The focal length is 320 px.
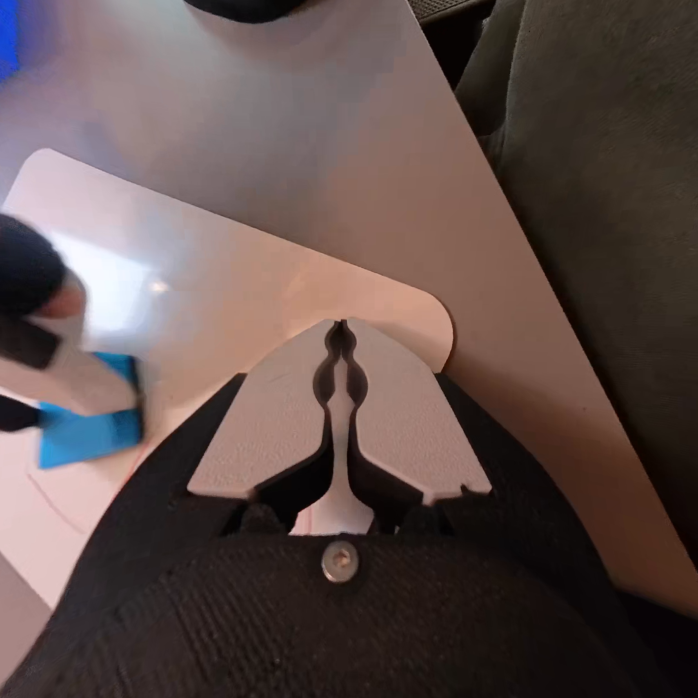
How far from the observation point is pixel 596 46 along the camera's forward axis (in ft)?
0.34

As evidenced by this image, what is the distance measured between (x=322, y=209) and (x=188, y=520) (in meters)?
0.15

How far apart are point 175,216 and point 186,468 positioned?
6.69 inches

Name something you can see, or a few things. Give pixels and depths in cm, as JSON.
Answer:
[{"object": "smooth grey tabletop", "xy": [271, 131], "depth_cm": 17.5}]

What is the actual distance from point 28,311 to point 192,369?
0.07 m

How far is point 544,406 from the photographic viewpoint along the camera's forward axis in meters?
0.13

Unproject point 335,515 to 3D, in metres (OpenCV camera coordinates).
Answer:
(-0.006, 0.073, 0.141)

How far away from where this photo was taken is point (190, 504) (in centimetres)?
6.1

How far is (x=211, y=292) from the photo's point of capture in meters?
0.17

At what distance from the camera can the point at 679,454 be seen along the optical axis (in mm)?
110

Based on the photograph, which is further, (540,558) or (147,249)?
(147,249)

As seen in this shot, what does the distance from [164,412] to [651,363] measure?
8.39 inches

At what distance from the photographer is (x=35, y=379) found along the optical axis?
0.11 m

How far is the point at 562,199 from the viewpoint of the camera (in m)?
0.13

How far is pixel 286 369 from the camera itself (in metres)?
0.10

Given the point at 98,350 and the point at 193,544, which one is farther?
the point at 98,350

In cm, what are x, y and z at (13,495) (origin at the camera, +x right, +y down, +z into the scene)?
(-20.2, 8.8, 18.8)

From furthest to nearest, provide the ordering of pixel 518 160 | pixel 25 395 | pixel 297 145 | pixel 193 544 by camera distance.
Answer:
pixel 297 145 → pixel 518 160 → pixel 25 395 → pixel 193 544
